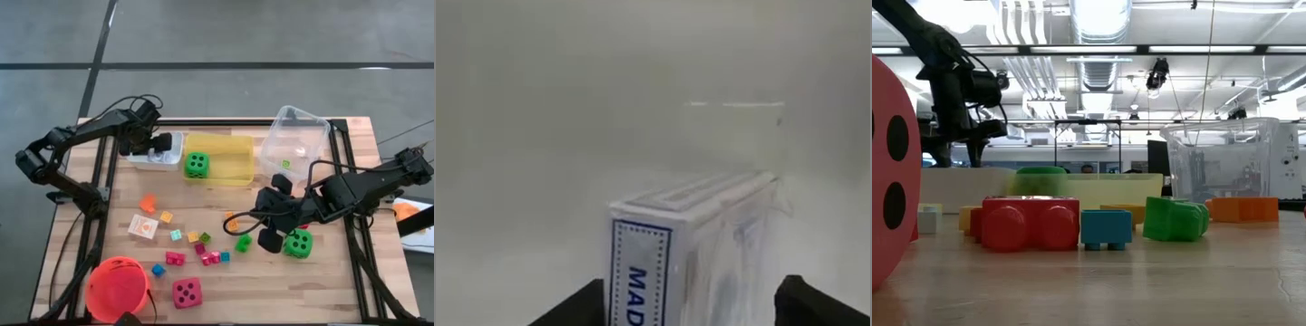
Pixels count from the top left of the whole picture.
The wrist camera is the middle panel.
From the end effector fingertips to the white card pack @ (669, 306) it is 2.7 cm.
